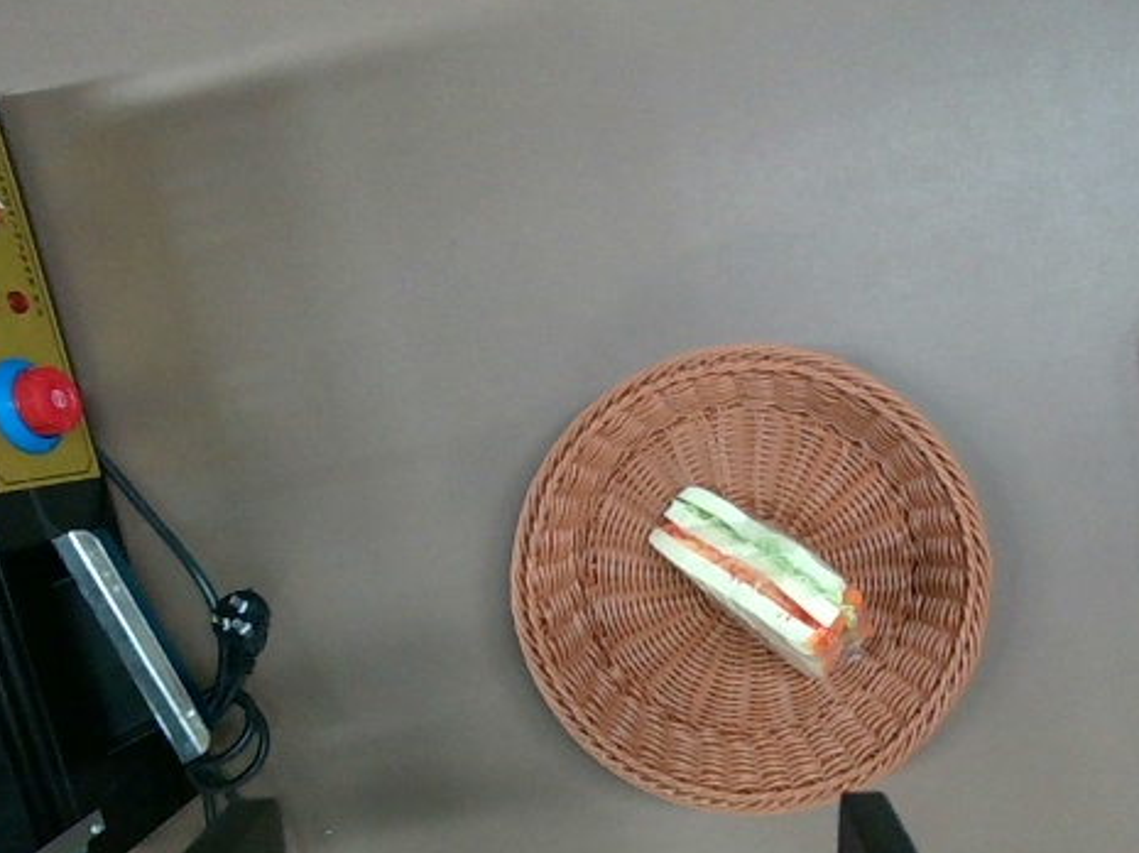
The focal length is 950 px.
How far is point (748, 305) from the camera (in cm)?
61.6
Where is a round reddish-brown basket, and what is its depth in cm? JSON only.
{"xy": [662, 687], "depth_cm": 63.4}
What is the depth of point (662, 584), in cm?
62.9
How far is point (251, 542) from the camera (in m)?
0.646
